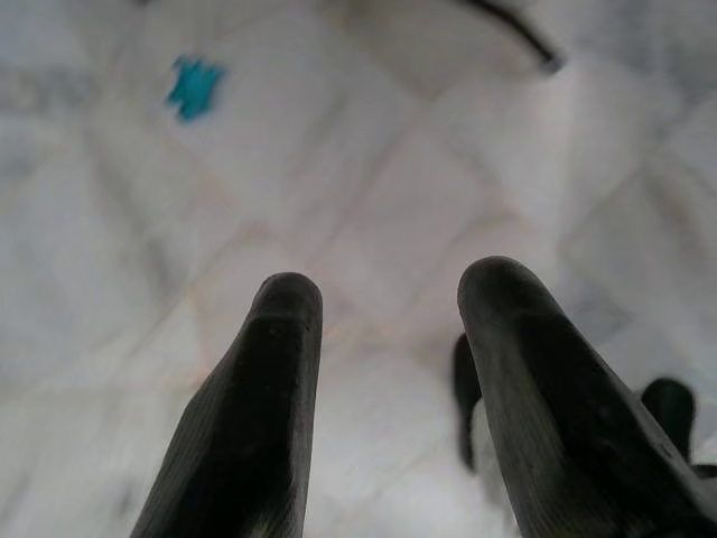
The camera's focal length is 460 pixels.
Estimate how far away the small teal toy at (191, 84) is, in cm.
74.9
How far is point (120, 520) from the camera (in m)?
0.66
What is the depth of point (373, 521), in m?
0.61
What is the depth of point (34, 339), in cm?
71.8
